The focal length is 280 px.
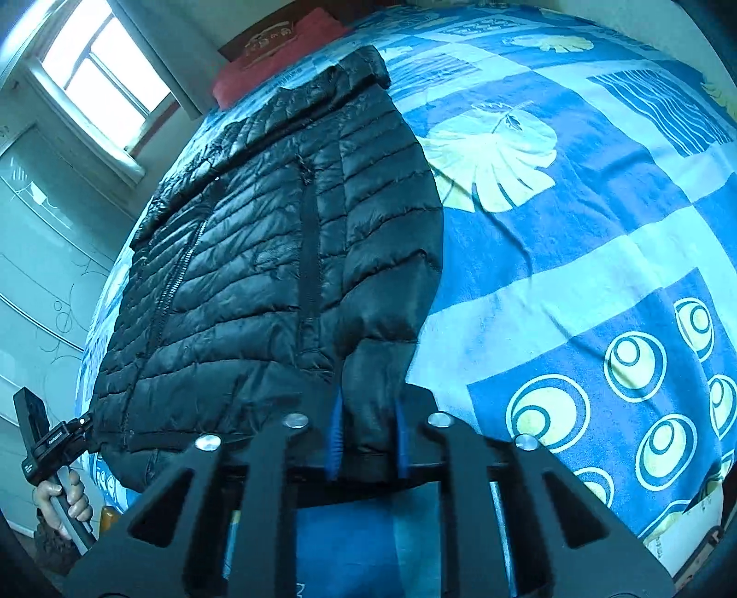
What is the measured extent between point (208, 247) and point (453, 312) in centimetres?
23.1

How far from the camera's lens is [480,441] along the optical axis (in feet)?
0.21

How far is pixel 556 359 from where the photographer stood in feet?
0.32

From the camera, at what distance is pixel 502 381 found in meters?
0.10

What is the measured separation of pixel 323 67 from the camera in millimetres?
558

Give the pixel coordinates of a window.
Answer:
(101, 69)

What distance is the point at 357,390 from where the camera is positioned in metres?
0.10

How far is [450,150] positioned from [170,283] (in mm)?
292

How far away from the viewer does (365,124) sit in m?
0.22

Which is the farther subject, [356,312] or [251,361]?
[251,361]

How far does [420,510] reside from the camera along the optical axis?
3.64 inches

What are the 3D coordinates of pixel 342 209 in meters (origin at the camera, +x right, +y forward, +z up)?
(-0.018, 0.177, 0.058)

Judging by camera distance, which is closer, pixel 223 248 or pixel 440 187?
pixel 440 187

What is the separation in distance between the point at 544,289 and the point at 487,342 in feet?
0.12

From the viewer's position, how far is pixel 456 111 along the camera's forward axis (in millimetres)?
206

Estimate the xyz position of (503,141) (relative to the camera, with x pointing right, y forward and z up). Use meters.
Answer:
(0.097, 0.167, 0.114)

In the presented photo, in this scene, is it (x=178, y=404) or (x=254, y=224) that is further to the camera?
(x=254, y=224)

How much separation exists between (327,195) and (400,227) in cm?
8.1
